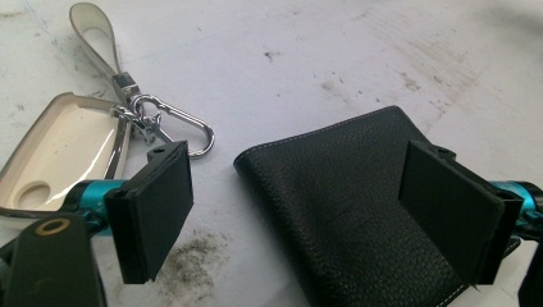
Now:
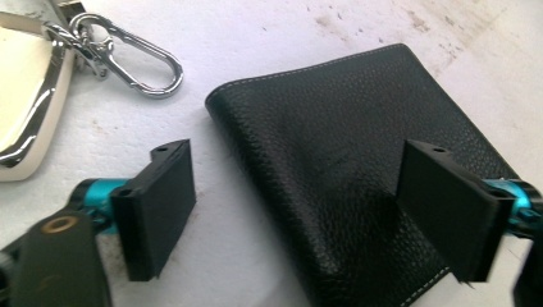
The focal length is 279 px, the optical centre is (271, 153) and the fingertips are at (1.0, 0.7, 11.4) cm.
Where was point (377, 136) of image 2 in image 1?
[376, 188]
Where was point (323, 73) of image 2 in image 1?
[329, 135]
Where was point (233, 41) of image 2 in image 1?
[253, 107]
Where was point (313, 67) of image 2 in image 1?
[320, 129]
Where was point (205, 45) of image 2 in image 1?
[230, 111]
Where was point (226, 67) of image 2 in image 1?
[248, 130]
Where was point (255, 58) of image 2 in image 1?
[272, 121]
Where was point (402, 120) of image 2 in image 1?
[397, 174]
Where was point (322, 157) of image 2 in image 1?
[330, 208]
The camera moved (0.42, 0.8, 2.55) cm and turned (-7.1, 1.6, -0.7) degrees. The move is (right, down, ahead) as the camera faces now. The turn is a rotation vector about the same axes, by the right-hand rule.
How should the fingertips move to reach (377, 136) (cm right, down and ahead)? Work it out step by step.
Same point in image 1: (376, 188)
Lens distortion: small
Without the rotation = (376, 188) rotated by (7.1, -1.6, 0.7) degrees = (366, 154)
Disparity in y = 154 − 136 = 18 px
Pixels from centre = 154 − 153 = 1 px
Depth = (focal length × move down − pixels from centre × move ahead) ÷ disparity = (279 × 0.8 − 1 × 2.55) ÷ 18 = (223.2 − 2.55) ÷ 18 = 220.65 ÷ 18 = 12.3 cm
Right of the camera = (x − centre x) × depth ÷ focal length = (377 − 271) × 12.3 ÷ 279 = 4.7 cm
Down from the camera = (y − centre y) × depth ÷ focal length = (136 − 153) × 12.3 ÷ 279 = -0.7 cm
Offset = (right, down, depth) − fingertips = (4.7, -0.7, 12.3) − (1.0, 0.7, 11.4) = (3.7, -1.4, 0.9) cm
Between the fingers? maybe
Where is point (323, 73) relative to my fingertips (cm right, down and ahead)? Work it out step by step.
Same point in image 1: (329, 135)
Lens distortion: small
Without the rotation = (329, 135) rotated by (7.1, -1.6, 0.7) degrees = (322, 101)
Disparity in y = 101 − 73 = 28 px
Pixels from centre = 101 − 153 = -52 px
Depth = (focal length × move down − pixels from centre × move ahead) ÷ disparity = (279 × 0.8 − (-52) × 2.55) ÷ 28 = (223.2 − (-132.6)) ÷ 28 = 355.8 ÷ 28 = 12.7 cm
Right of the camera = (x − centre x) × depth ÷ focal length = (323 − 271) × 12.7 ÷ 279 = 2.4 cm
Down from the camera = (y − centre y) × depth ÷ focal length = (73 − 153) × 12.7 ÷ 279 = -3.6 cm
Offset = (right, down, depth) − fingertips = (2.4, -3.6, 12.7) − (1.0, 0.7, 11.4) = (1.4, -4.3, 1.3) cm
Between the fingers? no
